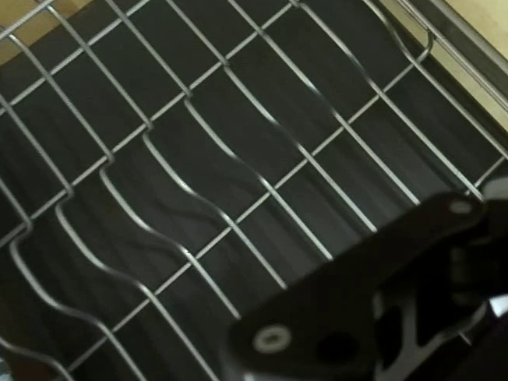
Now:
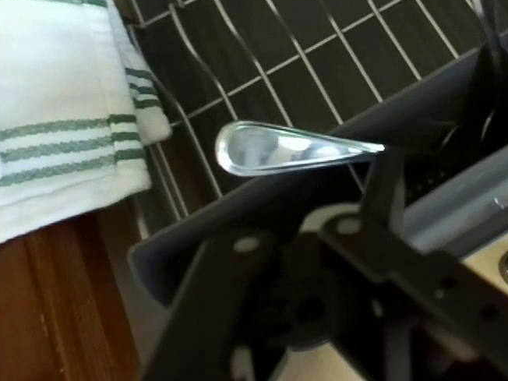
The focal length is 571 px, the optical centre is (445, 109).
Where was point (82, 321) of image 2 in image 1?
out of view
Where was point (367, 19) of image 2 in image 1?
[262, 202]
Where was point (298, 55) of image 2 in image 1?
[189, 263]
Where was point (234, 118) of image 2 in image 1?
[125, 356]
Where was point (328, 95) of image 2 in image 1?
[231, 309]
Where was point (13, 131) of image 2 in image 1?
out of view
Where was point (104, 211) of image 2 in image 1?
out of view
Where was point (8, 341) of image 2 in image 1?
out of view
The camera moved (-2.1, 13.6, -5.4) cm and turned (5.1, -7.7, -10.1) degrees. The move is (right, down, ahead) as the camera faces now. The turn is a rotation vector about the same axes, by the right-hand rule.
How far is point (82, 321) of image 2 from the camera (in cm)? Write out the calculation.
Same point in image 1: out of view, so can't triangulate
Depth: about 26.5 cm
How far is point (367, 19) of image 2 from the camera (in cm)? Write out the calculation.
Same point in image 1: (262, 202)
Lens distortion: small
Corrected for the turn = (262, 202) rotated by (-5.1, 7.7, 10.1) degrees = (324, 224)
Shift in y = 224 - 19 = 205 px
Pixels from centre = 224 - 109 = 115 px
Depth = (focal length * move down - pixels from centre * move ahead) / shift = (571 * 13.6 - 115 * (-5.4)) / 205 = (7765.6 - (-621)) / 205 = 8386.6 / 205 = 40.9 cm
